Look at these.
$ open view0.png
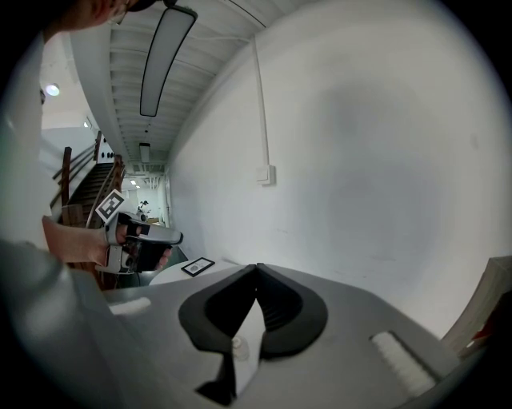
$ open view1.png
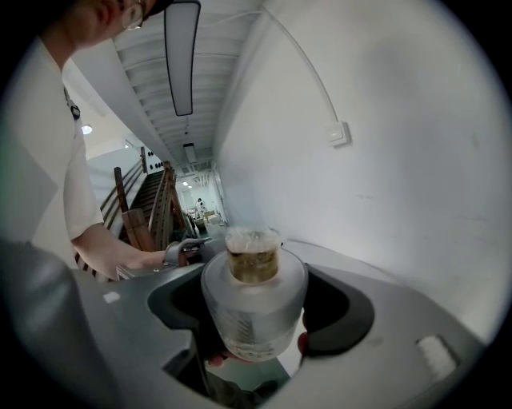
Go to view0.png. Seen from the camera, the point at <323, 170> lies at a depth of 15.7 inches.
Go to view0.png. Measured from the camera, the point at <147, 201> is 167.3 inches away.
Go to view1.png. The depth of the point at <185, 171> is 172.0 inches.
